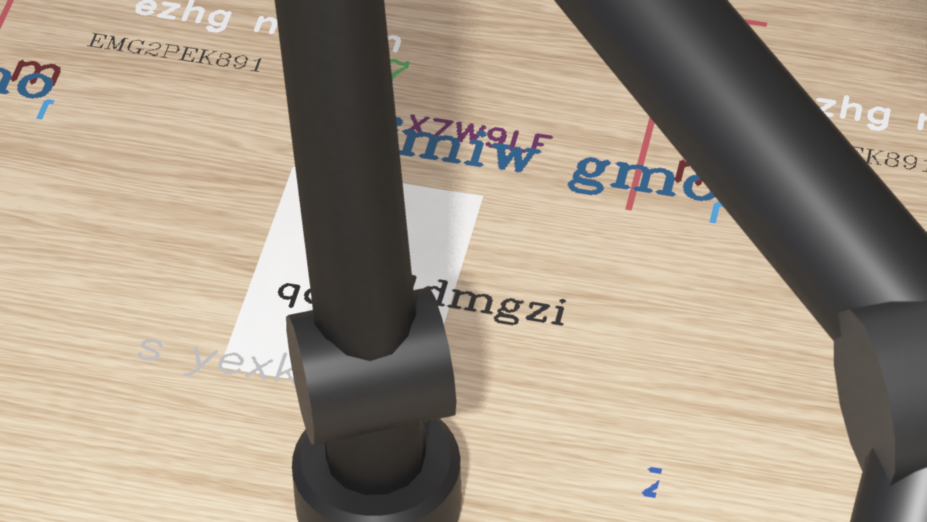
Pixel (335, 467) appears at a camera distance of 1.3 metres.
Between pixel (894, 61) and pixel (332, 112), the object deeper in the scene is pixel (894, 61).
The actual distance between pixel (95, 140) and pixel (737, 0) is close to 0.3 metres.
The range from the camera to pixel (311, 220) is 1.2 metres.
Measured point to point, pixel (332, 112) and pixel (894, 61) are 0.4 metres apart.
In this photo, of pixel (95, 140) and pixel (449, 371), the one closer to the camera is pixel (449, 371).
